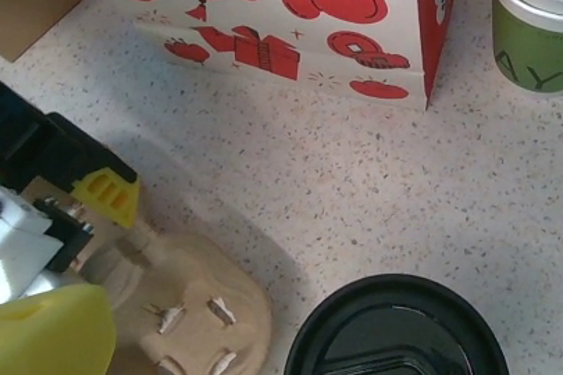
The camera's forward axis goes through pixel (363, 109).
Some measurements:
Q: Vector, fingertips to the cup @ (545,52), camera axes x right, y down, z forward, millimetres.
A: [103, -68, 220]
